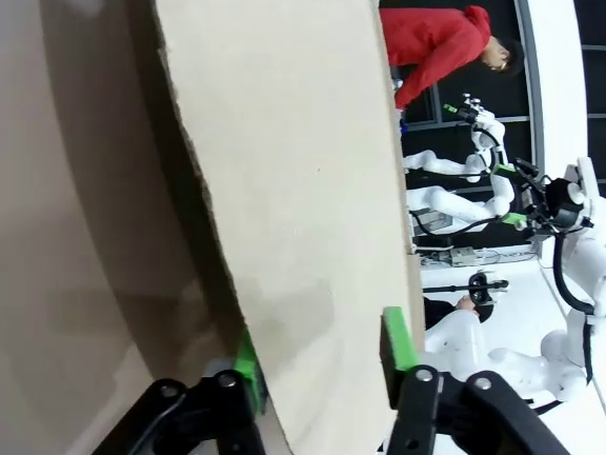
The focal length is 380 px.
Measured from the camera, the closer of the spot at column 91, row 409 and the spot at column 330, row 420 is the spot at column 91, row 409.
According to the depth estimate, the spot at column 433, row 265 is 4886 millimetres from the camera.
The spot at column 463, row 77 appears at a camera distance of 3974 millimetres.
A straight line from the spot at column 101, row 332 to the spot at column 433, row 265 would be 5121 millimetres long.
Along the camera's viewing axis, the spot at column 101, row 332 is 125 millimetres out.
